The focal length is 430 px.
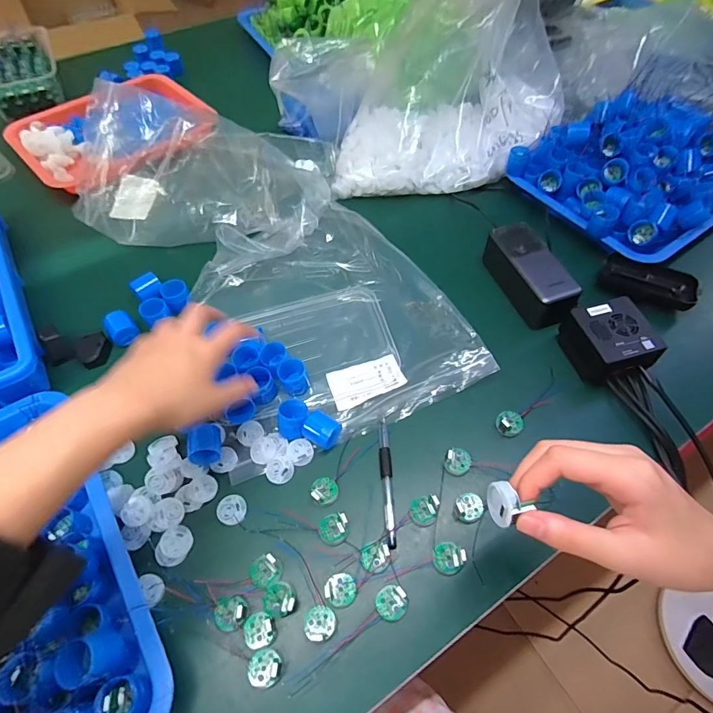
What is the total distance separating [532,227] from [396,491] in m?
0.379

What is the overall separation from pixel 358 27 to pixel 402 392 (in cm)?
68.4

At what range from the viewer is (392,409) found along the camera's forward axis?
1.479 feet

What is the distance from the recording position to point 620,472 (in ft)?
0.732

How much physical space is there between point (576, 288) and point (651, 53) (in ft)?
1.423

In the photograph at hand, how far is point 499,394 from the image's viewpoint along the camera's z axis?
1.518ft

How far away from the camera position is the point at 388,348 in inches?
19.46

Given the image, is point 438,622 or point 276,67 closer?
point 438,622

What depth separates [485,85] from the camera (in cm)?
60.9

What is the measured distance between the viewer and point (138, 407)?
0.924 ft

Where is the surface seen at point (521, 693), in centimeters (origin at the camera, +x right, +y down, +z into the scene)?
(37.0, 75.2, 92.9)

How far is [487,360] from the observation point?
0.461 m

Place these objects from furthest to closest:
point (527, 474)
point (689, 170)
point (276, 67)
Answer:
point (276, 67), point (689, 170), point (527, 474)

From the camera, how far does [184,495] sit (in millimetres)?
408

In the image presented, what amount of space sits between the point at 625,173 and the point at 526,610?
93.5cm

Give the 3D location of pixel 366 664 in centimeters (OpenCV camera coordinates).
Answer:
(0.8, 24.6, 33.9)

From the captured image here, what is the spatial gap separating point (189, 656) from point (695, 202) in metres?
0.721

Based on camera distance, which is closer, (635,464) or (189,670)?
(635,464)

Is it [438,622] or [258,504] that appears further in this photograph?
[258,504]

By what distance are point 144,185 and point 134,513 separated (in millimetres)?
494

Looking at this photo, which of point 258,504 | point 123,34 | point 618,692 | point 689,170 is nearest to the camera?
point 258,504

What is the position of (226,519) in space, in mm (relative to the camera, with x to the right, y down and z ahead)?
(-118, 149, 397)

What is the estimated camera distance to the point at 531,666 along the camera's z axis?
0.941 m
